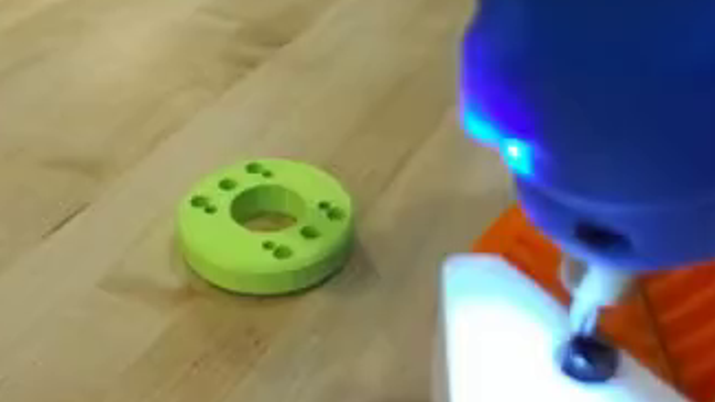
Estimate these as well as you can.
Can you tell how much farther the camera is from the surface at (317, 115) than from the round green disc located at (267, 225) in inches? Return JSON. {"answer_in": 3.6}
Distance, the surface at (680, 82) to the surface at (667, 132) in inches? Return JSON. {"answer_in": 0.3}
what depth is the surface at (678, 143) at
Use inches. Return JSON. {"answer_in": 3.7}
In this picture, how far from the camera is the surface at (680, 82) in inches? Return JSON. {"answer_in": 3.5}
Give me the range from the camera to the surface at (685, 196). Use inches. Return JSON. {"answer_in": 4.0}
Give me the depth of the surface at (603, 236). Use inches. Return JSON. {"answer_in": 4.3}
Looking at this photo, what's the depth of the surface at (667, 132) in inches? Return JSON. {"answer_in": 3.7}
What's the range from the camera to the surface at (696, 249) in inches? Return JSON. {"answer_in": 4.5}
